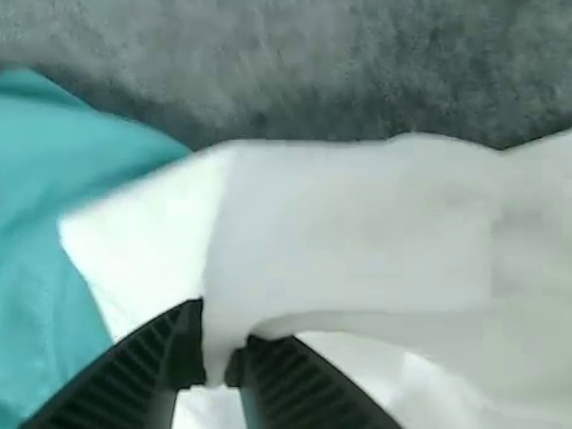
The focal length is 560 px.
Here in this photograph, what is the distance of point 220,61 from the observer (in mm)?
225

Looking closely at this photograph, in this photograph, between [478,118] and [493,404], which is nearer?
[493,404]

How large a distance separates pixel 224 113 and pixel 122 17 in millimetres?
62

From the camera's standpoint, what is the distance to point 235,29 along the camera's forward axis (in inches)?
8.85

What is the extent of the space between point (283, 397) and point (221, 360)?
25 mm

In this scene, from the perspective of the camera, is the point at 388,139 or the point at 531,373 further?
the point at 388,139

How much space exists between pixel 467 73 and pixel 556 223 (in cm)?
6.3

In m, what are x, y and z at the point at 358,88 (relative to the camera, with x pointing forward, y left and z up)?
(0.216, -0.028, 0.048)

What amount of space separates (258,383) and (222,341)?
0.73 inches

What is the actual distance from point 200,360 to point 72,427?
3.7 cm

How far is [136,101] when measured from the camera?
22.9 cm

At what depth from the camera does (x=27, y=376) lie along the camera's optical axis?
0.175 m

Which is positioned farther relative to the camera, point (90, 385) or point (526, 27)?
point (526, 27)

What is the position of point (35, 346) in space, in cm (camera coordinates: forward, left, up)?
(17.6, 8.1, -4.3)

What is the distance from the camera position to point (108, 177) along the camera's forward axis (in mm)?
195

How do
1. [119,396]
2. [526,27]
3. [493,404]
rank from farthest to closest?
[526,27], [493,404], [119,396]

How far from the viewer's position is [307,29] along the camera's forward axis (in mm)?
220

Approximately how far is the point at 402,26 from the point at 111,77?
0.119 meters

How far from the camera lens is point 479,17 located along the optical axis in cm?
21.0

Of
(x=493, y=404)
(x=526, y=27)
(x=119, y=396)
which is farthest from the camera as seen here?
(x=526, y=27)

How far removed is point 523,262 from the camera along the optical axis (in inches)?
7.17

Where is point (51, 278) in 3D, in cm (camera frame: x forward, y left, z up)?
(17.6, 7.6, -2.1)

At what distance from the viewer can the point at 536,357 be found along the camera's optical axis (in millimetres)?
180
